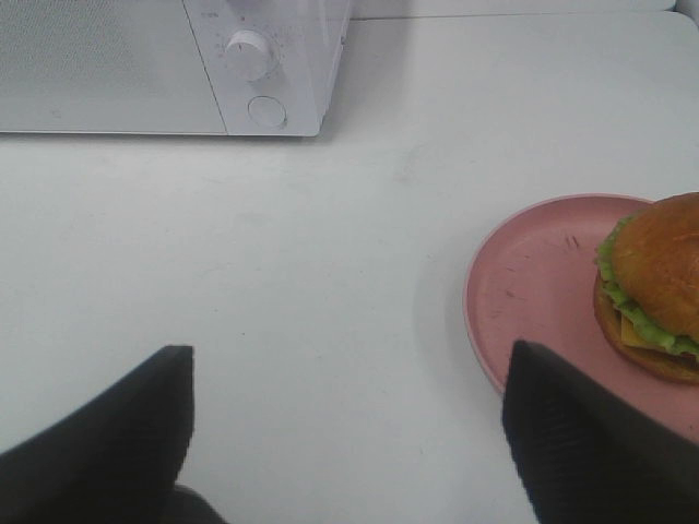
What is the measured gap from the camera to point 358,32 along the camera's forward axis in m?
0.665

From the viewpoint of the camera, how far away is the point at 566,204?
421mm

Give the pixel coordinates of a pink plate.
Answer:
(535, 284)

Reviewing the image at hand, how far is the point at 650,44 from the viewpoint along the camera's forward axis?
0.598 metres

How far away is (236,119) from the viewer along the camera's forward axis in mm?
518

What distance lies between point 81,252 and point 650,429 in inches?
18.96

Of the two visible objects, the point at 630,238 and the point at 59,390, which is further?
the point at 59,390

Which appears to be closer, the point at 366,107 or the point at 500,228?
the point at 500,228

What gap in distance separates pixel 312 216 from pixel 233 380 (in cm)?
15.9

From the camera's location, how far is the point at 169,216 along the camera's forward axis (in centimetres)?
49.3

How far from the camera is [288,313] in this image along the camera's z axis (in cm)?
41.5

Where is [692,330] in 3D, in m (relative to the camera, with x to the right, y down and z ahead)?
(0.184, 0.048, 0.296)

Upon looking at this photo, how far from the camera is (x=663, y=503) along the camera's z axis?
0.218 feet

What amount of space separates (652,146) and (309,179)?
0.311 metres

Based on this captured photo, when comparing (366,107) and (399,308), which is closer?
(399,308)

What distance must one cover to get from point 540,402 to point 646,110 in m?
0.516

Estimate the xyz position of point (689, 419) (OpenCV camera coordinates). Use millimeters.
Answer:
(206, 109, 334)

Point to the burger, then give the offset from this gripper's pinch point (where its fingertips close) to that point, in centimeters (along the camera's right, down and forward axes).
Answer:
(655, 288), offset (16.9, -0.5, 18.4)

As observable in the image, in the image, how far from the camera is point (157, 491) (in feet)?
0.326
